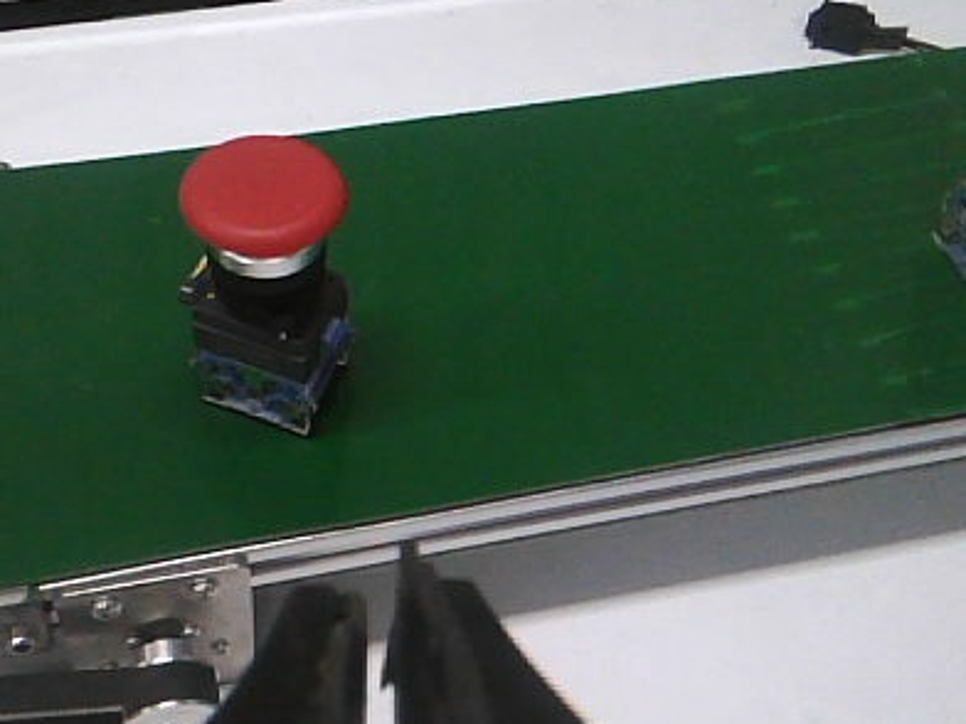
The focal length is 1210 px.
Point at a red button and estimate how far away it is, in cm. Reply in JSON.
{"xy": [257, 195], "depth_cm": 27.5}
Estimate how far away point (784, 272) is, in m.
0.369
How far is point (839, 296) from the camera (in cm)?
36.3
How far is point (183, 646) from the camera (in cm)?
32.0
